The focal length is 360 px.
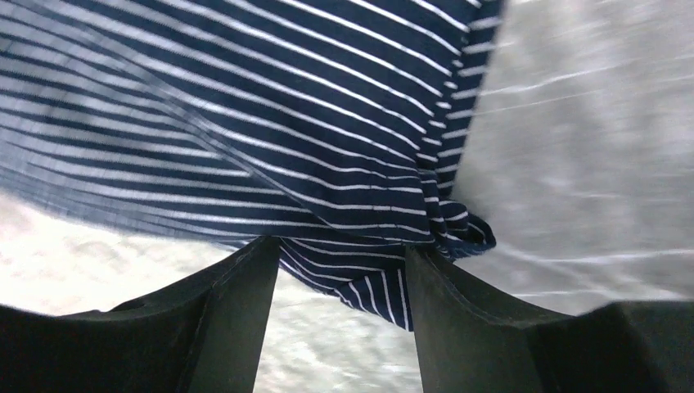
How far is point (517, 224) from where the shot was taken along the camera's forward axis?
13.8cm

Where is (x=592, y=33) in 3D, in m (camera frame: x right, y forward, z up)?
(0.065, 0.096, 0.044)

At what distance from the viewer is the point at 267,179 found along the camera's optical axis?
0.141 meters

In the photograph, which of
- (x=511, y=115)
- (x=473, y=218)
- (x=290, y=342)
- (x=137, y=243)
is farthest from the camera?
(x=290, y=342)

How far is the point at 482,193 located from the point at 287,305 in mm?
125

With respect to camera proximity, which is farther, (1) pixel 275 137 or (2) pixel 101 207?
(2) pixel 101 207

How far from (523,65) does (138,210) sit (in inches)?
6.64

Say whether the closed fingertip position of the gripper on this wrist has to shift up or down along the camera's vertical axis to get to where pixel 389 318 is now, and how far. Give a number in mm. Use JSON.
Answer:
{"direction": "down", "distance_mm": 37}

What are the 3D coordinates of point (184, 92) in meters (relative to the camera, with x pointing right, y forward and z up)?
(-0.059, 0.124, 0.036)

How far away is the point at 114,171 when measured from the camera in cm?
15.2

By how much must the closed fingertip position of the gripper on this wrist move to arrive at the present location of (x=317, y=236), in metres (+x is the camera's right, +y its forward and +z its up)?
(-0.009, 0.001, 0.001)

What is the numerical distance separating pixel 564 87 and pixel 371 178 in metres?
0.067

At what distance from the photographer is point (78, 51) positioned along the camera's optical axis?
126 mm

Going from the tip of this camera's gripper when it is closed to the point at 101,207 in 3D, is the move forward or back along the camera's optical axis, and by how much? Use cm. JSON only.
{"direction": "forward", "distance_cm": 2.1}

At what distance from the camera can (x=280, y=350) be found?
231 millimetres

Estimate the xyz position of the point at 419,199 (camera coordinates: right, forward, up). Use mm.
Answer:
(24, 129, -2)

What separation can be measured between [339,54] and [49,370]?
9.9cm

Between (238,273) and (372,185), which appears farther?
(372,185)

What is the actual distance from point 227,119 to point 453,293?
9.6cm

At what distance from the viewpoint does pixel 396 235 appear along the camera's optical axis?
135 mm

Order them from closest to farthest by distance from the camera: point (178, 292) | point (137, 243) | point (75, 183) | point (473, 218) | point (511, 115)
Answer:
point (178, 292), point (511, 115), point (473, 218), point (75, 183), point (137, 243)

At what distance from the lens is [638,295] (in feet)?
0.485

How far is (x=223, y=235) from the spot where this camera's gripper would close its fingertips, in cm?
5.5

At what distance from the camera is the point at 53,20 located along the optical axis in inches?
4.73

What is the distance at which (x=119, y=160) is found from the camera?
14.9 cm

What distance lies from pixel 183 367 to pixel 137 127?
0.360 ft

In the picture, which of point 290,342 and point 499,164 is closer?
point 499,164
